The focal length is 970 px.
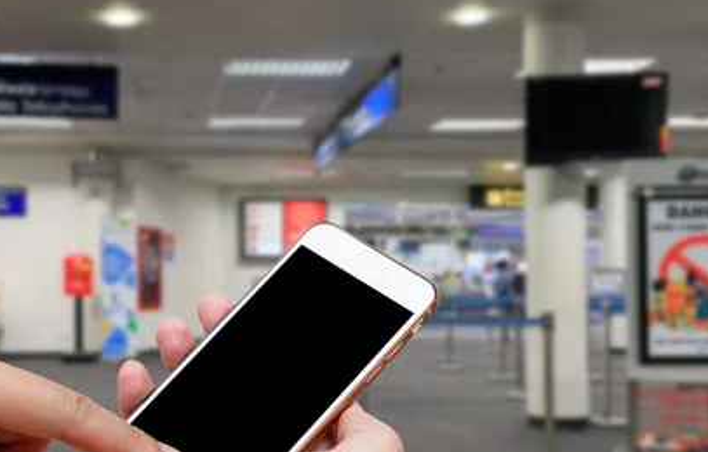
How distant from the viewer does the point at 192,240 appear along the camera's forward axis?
16972 mm

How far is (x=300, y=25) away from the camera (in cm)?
701

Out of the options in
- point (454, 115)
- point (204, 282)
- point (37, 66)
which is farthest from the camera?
point (204, 282)

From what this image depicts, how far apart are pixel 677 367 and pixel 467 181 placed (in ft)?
42.2

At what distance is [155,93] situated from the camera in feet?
32.6

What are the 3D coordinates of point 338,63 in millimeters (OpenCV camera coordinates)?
(-134, -1424, 8575)

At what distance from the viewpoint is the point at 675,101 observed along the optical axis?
34.9 ft

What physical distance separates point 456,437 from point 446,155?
8293 millimetres

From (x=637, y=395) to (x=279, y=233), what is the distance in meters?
13.2

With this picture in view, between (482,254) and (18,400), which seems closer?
(18,400)

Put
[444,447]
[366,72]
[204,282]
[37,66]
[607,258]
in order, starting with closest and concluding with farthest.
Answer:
[444,447], [37,66], [366,72], [607,258], [204,282]

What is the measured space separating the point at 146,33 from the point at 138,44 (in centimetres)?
37

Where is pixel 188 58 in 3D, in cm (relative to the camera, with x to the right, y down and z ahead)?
(-136, -138, 812)

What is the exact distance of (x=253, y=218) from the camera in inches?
711

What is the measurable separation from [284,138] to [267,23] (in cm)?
580

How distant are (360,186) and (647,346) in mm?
13084

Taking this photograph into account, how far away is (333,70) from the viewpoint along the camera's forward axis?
8835 mm

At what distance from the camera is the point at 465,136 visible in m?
13.0

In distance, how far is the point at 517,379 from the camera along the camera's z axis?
9.53 m

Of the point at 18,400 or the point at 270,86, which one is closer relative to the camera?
the point at 18,400

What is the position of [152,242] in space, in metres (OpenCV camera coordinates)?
(-3.00, 0.25, 14.65)

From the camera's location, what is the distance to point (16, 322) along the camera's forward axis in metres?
13.2

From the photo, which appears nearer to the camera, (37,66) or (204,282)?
(37,66)
